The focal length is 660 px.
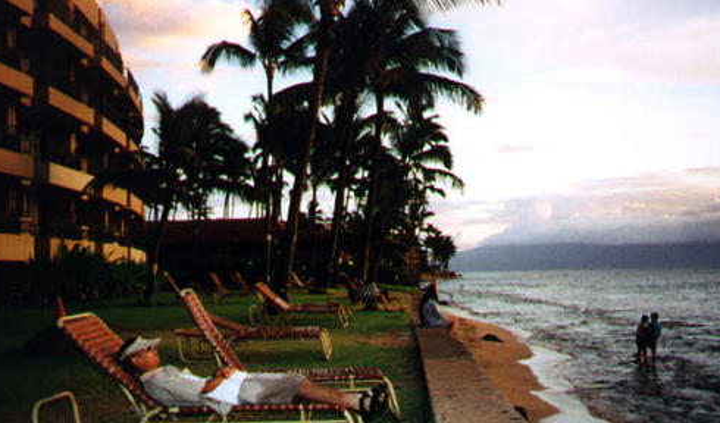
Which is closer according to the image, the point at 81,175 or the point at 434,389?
the point at 434,389

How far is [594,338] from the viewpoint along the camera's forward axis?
21232 mm

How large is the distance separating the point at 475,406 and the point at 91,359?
290 centimetres

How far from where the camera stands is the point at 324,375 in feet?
17.0

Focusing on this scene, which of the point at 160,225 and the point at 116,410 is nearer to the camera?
the point at 116,410

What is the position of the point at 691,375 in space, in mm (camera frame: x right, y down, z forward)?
(7168, 3544, 14039)

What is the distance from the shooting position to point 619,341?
67.4 feet

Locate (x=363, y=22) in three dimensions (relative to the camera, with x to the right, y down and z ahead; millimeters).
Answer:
(133, -6600, 23172)

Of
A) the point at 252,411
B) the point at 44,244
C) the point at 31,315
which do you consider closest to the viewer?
the point at 252,411

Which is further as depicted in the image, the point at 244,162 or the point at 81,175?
the point at 244,162

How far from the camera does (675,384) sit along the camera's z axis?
12.8 m

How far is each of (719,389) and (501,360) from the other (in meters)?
4.19

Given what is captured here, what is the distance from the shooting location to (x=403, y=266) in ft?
179

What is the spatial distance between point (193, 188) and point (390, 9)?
365 inches

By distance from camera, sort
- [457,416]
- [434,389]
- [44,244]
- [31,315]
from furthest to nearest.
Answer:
[44,244], [31,315], [434,389], [457,416]

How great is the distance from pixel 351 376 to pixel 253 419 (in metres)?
0.95

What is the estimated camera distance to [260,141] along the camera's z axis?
36.4 m

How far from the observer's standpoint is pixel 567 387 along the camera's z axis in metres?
11.7

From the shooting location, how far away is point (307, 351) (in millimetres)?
9680

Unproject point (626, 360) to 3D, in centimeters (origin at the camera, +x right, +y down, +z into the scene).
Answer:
(651, 364, 1587)

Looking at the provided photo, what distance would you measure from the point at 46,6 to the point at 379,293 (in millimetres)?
19125

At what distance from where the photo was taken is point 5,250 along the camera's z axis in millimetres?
21540

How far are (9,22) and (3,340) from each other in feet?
55.8
